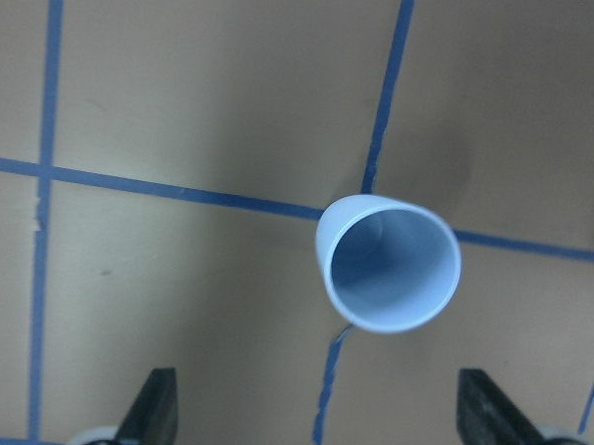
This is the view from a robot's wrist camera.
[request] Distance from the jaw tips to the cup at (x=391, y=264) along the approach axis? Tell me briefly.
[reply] The cup at (x=391, y=264): 21.4 cm.
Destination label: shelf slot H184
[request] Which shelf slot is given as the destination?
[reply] The destination is shelf slot H184.
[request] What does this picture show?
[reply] A pale blue cup lies on its side on a shiny greyish-brown surface crossed by blue lines, with dark gripper parts at the bottom edge.
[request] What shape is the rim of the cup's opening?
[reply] Round
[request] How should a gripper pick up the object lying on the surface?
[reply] Grip it gently by its sides so it doesn't get squashed or roll away.
